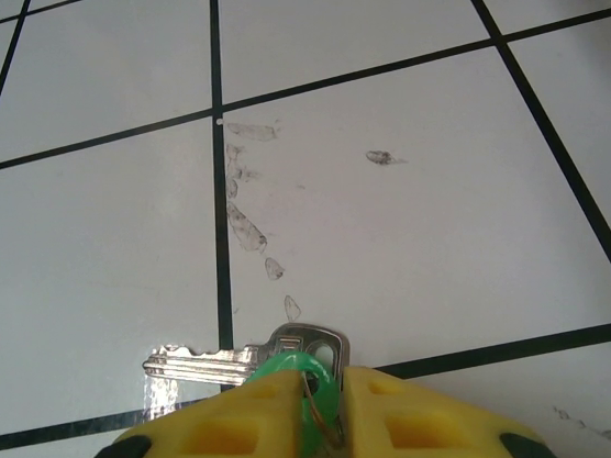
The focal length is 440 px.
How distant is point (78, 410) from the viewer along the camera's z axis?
114 mm

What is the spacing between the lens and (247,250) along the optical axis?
12.6 centimetres

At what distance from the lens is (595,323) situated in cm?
9.8

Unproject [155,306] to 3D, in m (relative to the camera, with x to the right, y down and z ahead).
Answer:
(-0.043, 0.022, 0.124)

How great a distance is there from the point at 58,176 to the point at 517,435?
0.161 m

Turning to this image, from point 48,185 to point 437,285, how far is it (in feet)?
0.451

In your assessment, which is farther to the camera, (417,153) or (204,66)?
(204,66)

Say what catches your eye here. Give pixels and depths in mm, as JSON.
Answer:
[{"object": "silver key", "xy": [209, 361], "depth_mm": 113}]

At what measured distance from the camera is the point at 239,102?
157 mm

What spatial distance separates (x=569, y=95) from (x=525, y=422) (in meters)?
0.096

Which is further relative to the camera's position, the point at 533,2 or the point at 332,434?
the point at 533,2

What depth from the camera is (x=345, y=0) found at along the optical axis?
0.172 m

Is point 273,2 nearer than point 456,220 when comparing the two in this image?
No

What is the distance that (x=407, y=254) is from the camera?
0.379ft

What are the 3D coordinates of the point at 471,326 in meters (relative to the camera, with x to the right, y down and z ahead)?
(0.040, 0.024, 0.103)

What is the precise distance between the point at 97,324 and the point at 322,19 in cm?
13.6

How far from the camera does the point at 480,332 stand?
102 millimetres

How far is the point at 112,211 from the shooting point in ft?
0.473
